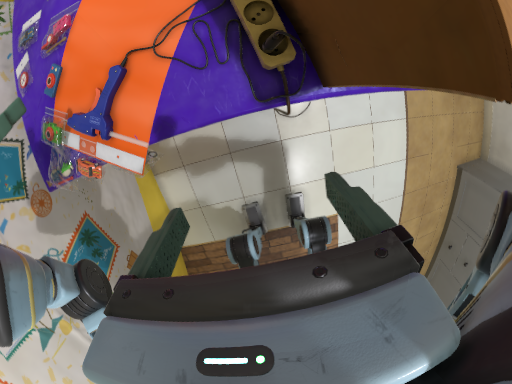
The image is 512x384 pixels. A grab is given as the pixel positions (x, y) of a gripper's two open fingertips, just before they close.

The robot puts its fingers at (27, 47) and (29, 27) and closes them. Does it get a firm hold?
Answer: Yes

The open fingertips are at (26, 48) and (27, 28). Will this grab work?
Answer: Yes

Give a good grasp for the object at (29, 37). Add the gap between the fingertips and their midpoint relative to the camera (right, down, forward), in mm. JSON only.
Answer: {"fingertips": [[27, 46], [28, 27]], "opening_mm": 53, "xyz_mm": [-494, -336, 139]}

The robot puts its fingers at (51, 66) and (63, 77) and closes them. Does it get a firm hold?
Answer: Yes

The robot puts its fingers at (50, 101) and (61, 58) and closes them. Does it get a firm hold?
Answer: Yes

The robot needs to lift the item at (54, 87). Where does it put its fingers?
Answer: [[45, 95], [65, 63]]

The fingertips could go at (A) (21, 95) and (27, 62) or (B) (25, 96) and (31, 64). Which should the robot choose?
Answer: A

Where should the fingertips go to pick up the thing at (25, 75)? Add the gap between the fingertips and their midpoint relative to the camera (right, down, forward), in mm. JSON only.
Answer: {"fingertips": [[21, 94], [29, 64]], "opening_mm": 73, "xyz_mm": [-504, -246, 186]}

